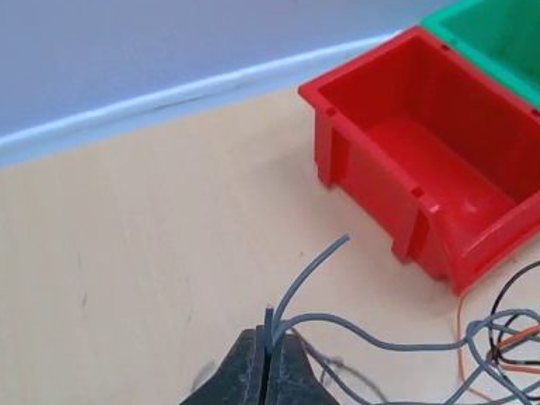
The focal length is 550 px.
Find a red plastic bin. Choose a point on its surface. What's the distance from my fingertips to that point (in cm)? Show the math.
Where the fingertips would meet: at (272, 342), depth ≈ 14.9 cm
Red plastic bin: at (450, 161), depth ≈ 45.4 cm
Forward = object depth - fingertip depth = 45.4 - 14.9 = 30.5 cm
Right of the fingertips ≈ 13.6 cm
Down from the fingertips ≈ -11.6 cm
Straight-line distance = √(forward² + right² + down²) = √(30.5² + 13.6² + (-11.6)²) = 35.4 cm
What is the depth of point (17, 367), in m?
0.378
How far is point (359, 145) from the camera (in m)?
0.367
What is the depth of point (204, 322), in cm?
39.1
